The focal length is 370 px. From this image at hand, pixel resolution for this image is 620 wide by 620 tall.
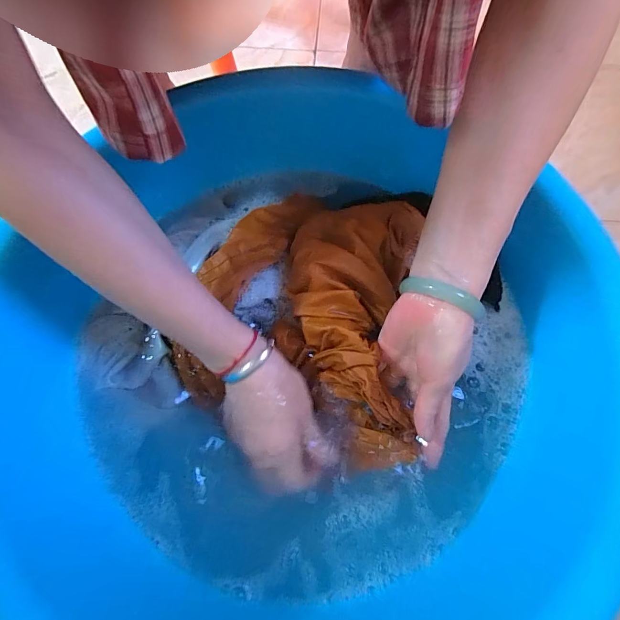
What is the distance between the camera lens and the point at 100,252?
238 mm

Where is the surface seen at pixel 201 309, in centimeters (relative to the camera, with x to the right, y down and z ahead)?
(-8.2, 0.0, 27.8)

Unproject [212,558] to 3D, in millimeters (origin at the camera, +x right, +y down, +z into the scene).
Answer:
(-80, 203, 302)

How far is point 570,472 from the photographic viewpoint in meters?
0.261

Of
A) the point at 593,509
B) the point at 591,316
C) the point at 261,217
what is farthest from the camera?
the point at 261,217

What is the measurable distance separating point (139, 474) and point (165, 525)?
0.159ft

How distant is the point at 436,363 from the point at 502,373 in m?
0.104

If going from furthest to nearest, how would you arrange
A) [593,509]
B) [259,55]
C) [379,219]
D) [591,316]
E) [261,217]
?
1. [259,55]
2. [261,217]
3. [379,219]
4. [591,316]
5. [593,509]

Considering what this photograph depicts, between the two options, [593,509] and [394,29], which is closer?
[593,509]

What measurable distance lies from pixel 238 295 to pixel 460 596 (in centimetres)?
30.3

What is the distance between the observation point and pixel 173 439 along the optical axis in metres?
0.336

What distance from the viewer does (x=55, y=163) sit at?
22.0 cm

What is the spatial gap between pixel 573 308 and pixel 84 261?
14.45 inches

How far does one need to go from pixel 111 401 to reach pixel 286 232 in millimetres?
238

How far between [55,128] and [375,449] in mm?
336

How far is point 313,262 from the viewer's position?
1.109ft

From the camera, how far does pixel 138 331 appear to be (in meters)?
0.360

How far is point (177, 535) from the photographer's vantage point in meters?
0.309

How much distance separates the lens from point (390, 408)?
1.072 feet

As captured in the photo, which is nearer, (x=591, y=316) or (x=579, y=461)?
(x=579, y=461)

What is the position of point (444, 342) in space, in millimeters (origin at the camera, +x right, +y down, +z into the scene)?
(101, 24, 277)

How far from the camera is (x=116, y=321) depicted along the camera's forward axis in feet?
1.180
